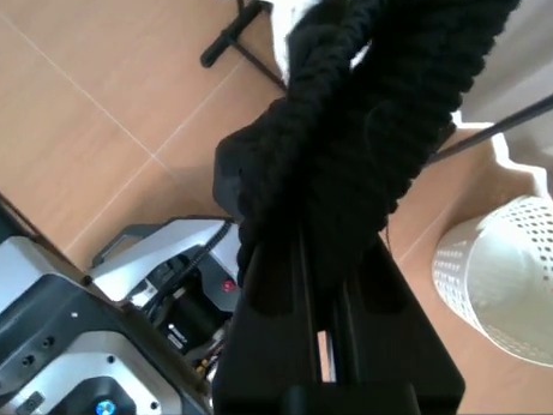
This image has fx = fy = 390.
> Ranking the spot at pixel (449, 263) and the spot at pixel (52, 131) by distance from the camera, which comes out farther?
Out of the spot at pixel (449, 263) and the spot at pixel (52, 131), the one further from the camera is the spot at pixel (52, 131).
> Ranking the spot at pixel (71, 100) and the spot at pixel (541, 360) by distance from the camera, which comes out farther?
Out of the spot at pixel (71, 100) and the spot at pixel (541, 360), the one further from the camera is the spot at pixel (71, 100).
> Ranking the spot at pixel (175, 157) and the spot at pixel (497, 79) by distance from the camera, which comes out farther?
Out of the spot at pixel (175, 157) and the spot at pixel (497, 79), the one further from the camera is the spot at pixel (175, 157).
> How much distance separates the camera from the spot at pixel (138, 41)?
The spot at pixel (138, 41) has a depth from the camera of 1.31 meters.
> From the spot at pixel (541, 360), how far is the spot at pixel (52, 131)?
A string stretched from the spot at pixel (541, 360) to the spot at pixel (52, 131) would measure 1.54 meters.
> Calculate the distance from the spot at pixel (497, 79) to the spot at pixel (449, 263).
Between the spot at pixel (497, 79) and the spot at pixel (449, 263), the distance is 0.49 meters.
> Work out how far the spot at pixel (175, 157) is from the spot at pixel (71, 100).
As the crow flies, the spot at pixel (175, 157) to the spot at pixel (71, 100) is 0.40 meters.
